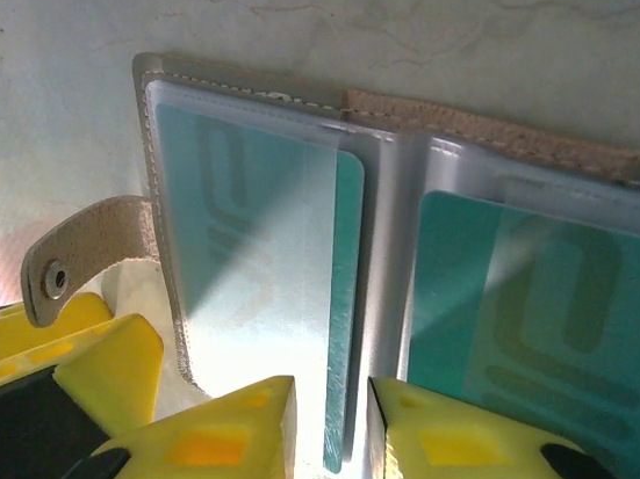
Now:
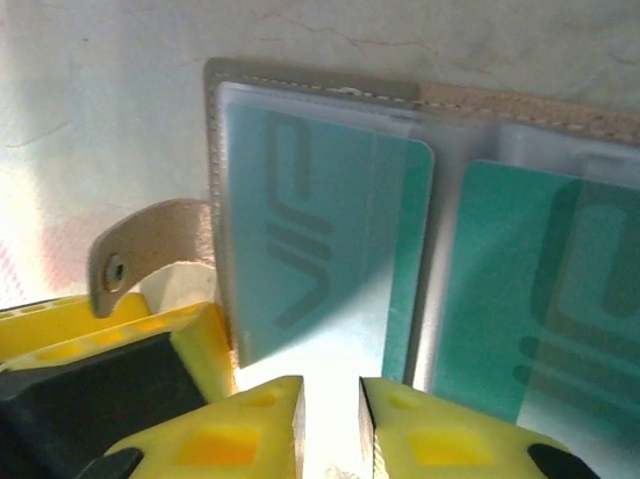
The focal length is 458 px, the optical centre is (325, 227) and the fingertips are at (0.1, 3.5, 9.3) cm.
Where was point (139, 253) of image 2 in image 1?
[82, 255]
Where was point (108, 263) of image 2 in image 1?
[47, 271]
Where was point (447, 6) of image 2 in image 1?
out of view
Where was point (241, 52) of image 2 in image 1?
[151, 32]
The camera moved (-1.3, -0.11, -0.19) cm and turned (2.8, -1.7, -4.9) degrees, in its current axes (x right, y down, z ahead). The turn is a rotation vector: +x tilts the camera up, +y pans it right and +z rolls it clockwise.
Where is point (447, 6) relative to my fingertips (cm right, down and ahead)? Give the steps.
In image 1: out of view, so can't triangulate
Depth by eye: about 7.6 cm
Right of the camera = (x - centre x) * depth / focal length = (447 - 325) * 7.6 / 458 = 2.0 cm
Down from the camera = (y - centre y) * depth / focal length = (6 - 227) * 7.6 / 458 = -3.7 cm
Offset = (right, down, depth) - fingertips = (2.0, -3.7, 7.6) - (0.1, 3.5, 9.3) = (1.9, -7.2, -1.7) cm
Between the fingers? no
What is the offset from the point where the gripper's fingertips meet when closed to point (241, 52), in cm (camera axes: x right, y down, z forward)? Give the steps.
In image 1: (151, 32)
Lens distortion: small
Corrected for the turn = (151, 32) rotated by (-2.8, 1.7, 4.9) degrees = (185, 47)
Disparity in x = 185 - 241 = -56 px
Pixels from centre = 185 - 325 = -140 px
Depth = (focal length * move right - pixels from centre * move ahead) / disparity = (458 * (-1.3) - (-140) * (-0.19)) / (-56) = (-595.4 - 26.6) / (-56) = -622 / (-56) = 11.1 cm
Right of the camera = (x - centre x) * depth / focal length = (241 - 325) * 11.1 / 458 = -2.0 cm
Down from the camera = (y - centre y) * depth / focal length = (52 - 227) * 11.1 / 458 = -4.2 cm
Offset = (right, down, depth) - fingertips = (-2.0, -4.2, 11.1) - (0.1, 3.5, 9.3) = (-2.1, -7.7, 1.8) cm
Between the fingers? no
